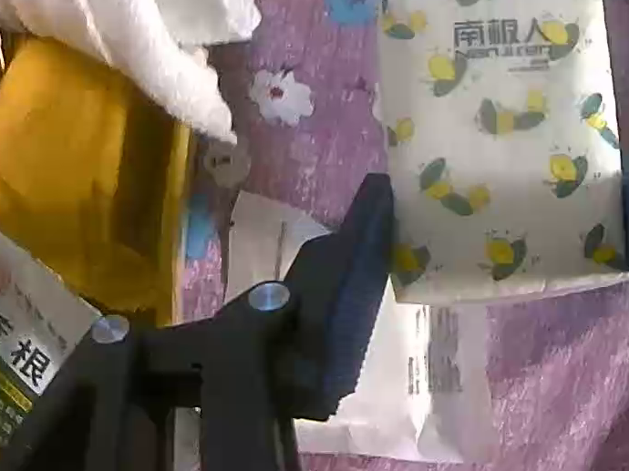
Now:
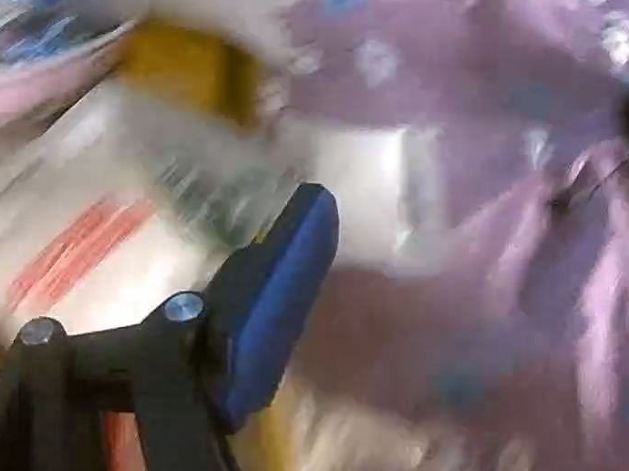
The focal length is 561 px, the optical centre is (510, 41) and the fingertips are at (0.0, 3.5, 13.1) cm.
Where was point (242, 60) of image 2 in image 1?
[159, 115]
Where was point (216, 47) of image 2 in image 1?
[123, 92]
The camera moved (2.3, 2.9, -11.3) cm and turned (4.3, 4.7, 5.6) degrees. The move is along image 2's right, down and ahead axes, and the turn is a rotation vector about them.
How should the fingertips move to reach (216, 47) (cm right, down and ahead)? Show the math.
In image 1: (123, 92)
Lens distortion: too large to triangulate
Estimated depth ≈ 21.7 cm
Right of the camera ≈ -12.6 cm
Down from the camera ≈ 0.3 cm
Offset = (right, down, depth) - fingertips = (-12.6, 0.3, 21.7) - (0.0, 3.5, 13.1) = (-12.6, -3.2, 8.6) cm
If I closed now, would that point be between the fingertips? no
